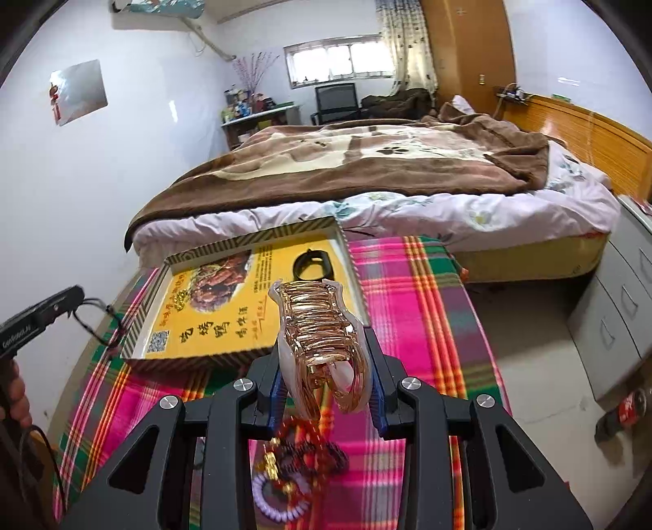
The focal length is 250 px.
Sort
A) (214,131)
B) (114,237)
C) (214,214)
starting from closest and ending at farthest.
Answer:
(214,214) < (114,237) < (214,131)

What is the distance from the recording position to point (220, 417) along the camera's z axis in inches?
2.41

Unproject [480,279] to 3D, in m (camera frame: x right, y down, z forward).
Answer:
(0.457, 0.017, 0.633)

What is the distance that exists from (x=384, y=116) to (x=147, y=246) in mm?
2129

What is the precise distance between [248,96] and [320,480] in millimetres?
3115

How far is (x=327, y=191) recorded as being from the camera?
26.98 inches

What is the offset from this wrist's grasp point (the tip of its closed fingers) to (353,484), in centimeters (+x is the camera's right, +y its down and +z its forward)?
(2.3, 13.6, 2.2)

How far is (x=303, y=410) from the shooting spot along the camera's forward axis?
0.086 m

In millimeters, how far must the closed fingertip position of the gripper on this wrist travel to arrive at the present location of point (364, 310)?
142

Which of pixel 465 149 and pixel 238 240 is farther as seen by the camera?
pixel 465 149

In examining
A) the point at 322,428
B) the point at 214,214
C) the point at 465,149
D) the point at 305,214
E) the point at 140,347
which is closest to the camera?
the point at 322,428

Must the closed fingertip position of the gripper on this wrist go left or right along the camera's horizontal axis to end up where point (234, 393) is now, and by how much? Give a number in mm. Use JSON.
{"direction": "left", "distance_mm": 31}

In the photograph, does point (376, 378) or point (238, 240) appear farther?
point (238, 240)

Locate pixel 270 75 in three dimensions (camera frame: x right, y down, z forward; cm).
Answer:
(-59.2, -220.2, 209.2)

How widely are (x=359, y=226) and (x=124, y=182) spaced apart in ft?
5.061

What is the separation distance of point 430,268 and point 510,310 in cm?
75.6

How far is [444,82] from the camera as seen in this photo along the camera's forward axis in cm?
158.9

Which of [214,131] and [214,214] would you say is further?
[214,131]

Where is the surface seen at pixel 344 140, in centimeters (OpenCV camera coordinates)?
(10.2, -68.2, 115.0)

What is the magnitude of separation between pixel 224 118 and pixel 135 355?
2663 millimetres

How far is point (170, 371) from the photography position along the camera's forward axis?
0.256 meters

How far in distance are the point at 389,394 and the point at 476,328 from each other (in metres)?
0.229

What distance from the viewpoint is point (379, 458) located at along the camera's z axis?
0.166 m

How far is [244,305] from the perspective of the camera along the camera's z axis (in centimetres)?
32.7

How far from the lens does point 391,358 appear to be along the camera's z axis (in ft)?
0.297

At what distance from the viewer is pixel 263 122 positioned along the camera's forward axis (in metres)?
2.246

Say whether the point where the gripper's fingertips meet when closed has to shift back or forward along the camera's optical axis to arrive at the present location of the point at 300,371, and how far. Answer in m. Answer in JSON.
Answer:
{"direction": "back", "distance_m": 0.044}
